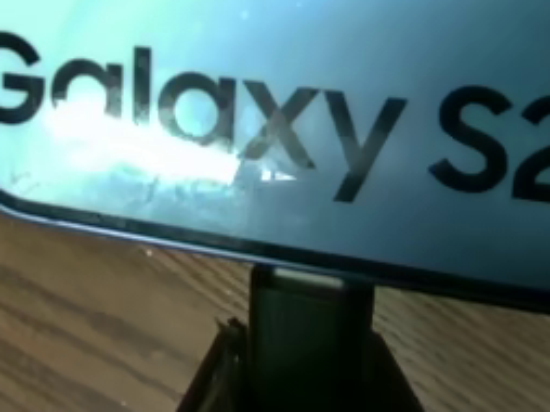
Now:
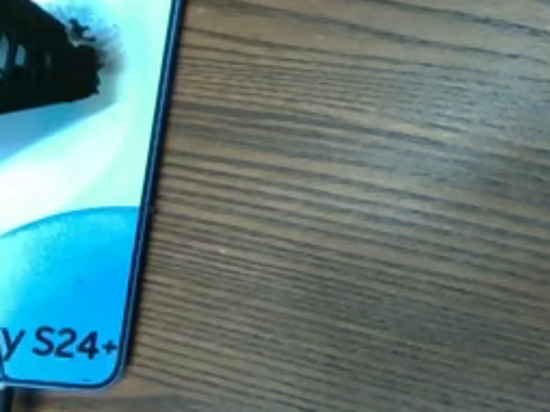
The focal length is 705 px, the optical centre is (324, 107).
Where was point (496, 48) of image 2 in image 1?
out of view
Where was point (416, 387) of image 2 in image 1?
out of view
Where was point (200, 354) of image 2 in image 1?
out of view
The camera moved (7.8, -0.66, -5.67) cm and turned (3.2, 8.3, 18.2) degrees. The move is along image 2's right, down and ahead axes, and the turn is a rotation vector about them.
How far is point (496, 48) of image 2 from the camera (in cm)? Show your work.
Same point in image 1: out of view, so can't triangulate
Estimated depth ≈ 20.6 cm
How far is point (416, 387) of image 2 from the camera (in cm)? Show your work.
Same point in image 1: out of view, so can't triangulate
Estimated depth ≈ 20.3 cm
